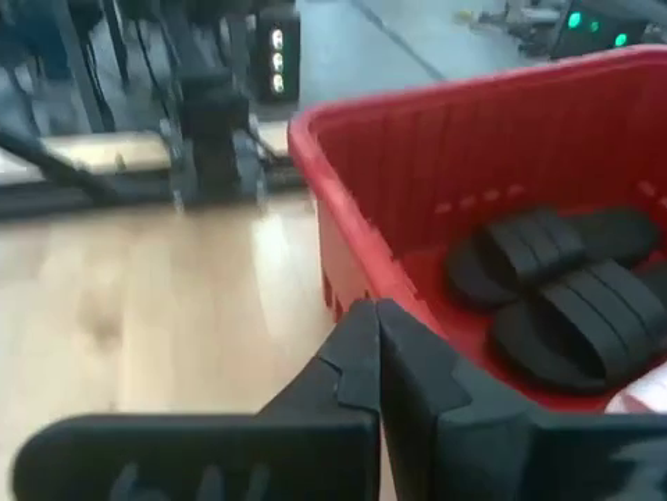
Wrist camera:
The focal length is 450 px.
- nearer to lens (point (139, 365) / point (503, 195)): point (139, 365)
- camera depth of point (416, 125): 42.1 centimeters
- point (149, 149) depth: 68.5 centimeters
